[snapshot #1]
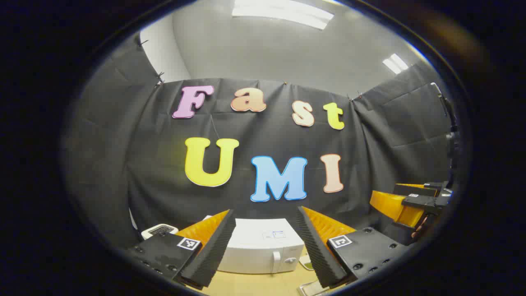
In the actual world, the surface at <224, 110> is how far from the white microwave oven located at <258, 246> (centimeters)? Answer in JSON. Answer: {"answer_cm": 88.8}
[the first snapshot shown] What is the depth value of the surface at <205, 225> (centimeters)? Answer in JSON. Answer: {"answer_cm": 10.3}
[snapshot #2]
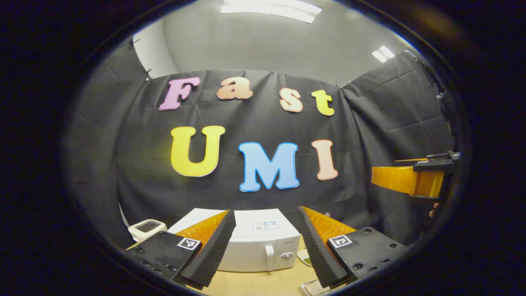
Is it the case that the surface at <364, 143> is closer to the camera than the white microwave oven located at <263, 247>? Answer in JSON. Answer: {"answer": false}
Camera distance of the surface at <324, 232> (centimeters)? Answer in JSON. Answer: {"answer_cm": 8.0}
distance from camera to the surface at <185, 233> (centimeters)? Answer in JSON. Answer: {"answer_cm": 7.7}
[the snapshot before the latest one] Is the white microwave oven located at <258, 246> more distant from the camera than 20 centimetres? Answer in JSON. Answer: {"answer": true}
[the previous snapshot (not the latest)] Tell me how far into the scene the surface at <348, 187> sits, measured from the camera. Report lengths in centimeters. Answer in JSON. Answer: {"answer_cm": 80.2}
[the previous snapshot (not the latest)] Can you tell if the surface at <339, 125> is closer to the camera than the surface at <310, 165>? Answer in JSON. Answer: {"answer": false}
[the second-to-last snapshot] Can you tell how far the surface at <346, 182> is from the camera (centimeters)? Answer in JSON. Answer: {"answer_cm": 81.4}
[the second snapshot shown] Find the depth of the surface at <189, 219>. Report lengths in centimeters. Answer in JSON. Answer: {"answer_cm": 40.1}
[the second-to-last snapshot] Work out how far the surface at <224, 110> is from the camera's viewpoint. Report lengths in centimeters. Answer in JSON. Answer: {"answer_cm": 83.7}
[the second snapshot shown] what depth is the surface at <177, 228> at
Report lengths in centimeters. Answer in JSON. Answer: {"answer_cm": 29.2}
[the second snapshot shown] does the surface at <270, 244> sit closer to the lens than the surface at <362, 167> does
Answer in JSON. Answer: {"answer": true}
